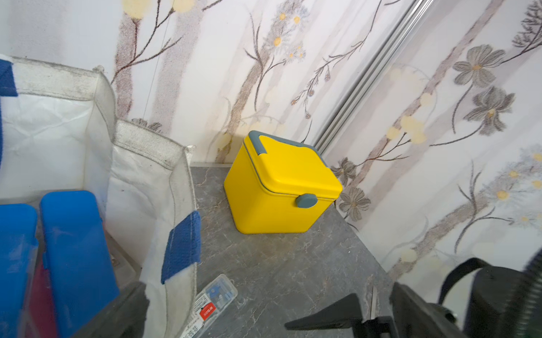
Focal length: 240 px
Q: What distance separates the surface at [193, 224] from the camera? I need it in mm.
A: Roughly 180 millimetres.
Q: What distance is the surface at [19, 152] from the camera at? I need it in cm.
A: Roughly 23.3 centimetres.
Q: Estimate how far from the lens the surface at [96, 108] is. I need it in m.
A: Roughly 0.237 metres.
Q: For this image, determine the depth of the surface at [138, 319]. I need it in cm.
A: Roughly 9.2 centimetres.
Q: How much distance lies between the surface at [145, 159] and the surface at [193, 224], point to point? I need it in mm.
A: Roughly 92 millimetres.
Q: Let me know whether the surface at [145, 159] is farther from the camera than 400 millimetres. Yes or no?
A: No.
